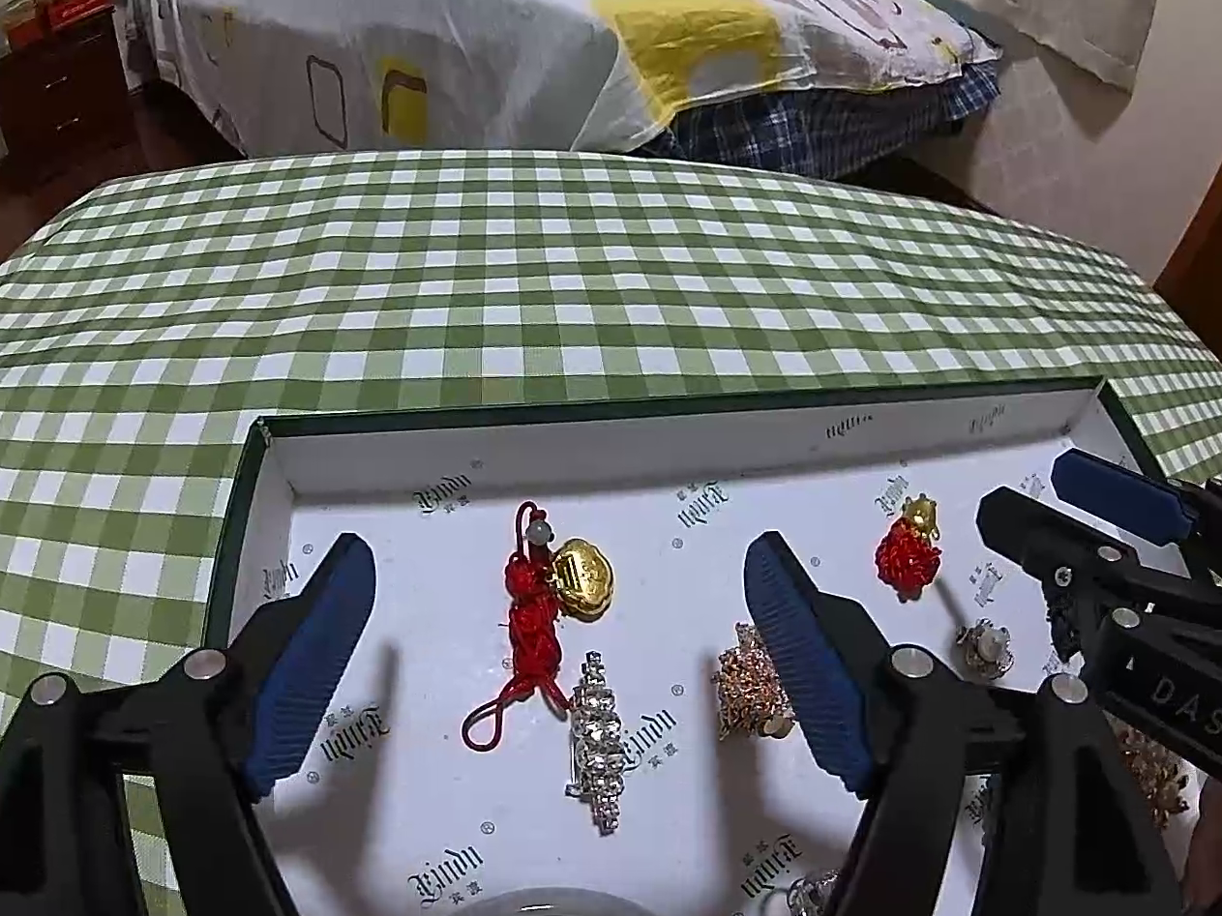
If the items were numbered upward starting from the bottom of the picture, which of the silver pendant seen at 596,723 or the gold charm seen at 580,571 gets the smaller number?
the silver pendant
If one arm comes in from the left edge of the photo and another from the right, which arm is farther from the shallow white jewelry tray seen at 397,824, left or right?
right
